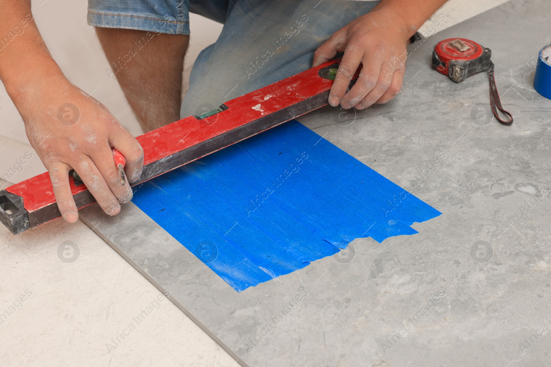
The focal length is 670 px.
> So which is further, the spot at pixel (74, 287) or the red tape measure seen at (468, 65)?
the red tape measure seen at (468, 65)
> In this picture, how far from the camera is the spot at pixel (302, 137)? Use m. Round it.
approx. 0.81 m
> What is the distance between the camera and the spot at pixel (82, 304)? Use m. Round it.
approx. 0.65 m
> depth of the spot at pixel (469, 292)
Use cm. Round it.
approx. 64 cm
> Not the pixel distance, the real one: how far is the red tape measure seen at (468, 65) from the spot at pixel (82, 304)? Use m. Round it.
approx. 0.56 m
